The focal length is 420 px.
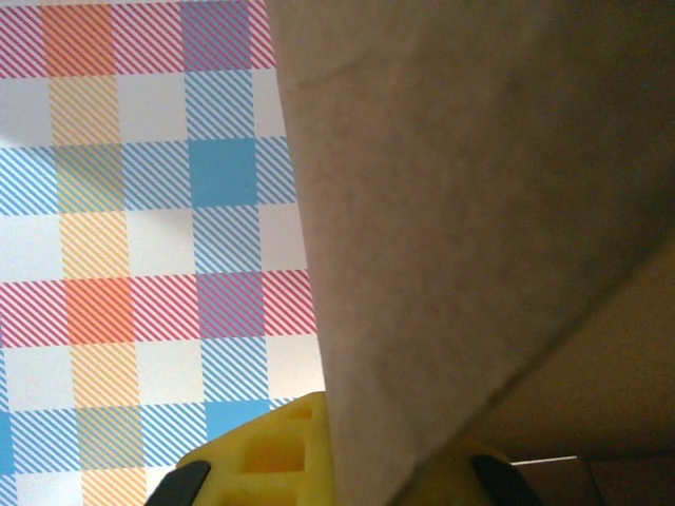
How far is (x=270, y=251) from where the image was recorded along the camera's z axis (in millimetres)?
547

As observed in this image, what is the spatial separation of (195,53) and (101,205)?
23.2 centimetres

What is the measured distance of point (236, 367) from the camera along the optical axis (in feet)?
1.82

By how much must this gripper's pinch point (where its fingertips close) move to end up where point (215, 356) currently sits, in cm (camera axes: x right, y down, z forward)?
(-15.8, 10.2, 46.0)

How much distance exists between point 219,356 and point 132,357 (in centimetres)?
11.7

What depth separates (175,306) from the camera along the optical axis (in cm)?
54.8

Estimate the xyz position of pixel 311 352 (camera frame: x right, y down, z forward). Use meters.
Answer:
(-0.028, 0.132, 0.555)

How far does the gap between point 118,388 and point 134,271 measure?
16.0 centimetres

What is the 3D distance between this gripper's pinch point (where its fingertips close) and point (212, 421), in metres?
0.53

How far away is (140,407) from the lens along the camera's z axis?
55.5 centimetres

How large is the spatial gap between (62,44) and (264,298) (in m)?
0.41

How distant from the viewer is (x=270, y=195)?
21.36 inches

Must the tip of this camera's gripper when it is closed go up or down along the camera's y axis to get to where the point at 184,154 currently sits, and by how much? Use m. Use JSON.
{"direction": "up", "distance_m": 0.165}

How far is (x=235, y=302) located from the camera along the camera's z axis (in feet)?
1.80

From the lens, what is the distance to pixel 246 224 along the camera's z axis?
0.54m

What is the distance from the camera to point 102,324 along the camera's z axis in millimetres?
547

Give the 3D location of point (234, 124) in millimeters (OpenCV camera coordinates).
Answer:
(-127, -168, 536)

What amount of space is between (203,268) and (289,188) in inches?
6.12

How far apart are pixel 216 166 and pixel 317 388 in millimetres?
325

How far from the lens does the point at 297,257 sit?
548 millimetres

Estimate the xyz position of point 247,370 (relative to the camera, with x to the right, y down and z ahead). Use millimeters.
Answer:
(-114, 156, 555)
